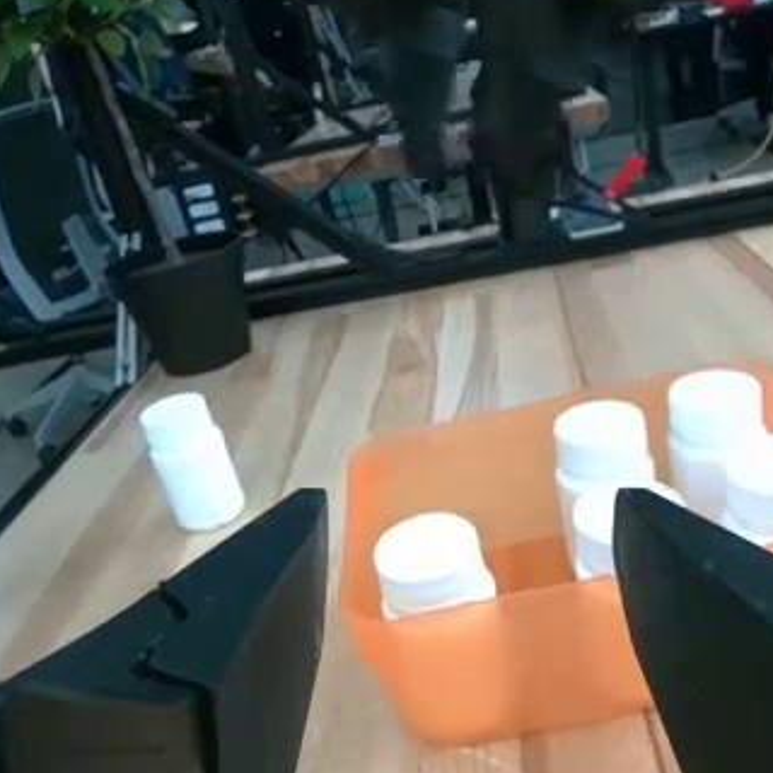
Suppose a leash fixed at the camera lets a toy go as far as the bottle at (189,452) at most. Could the toy get to the white cap at (711,397)?
1: yes
2: no
1

Name the side of the white cap at (711,397) where the bottle at (189,452) is, left or right.
1: left
2: right
1

Assuming they are the same real size, which would fill less of this camera's frame, the bottle at (189,452) or the white cap at (711,397)?
1: the bottle
2: the white cap
1

Loading items starting from the right side of the image, is the white cap at (711,397) loaded before or after the bottle at (189,452)?
1: after
2: before
2

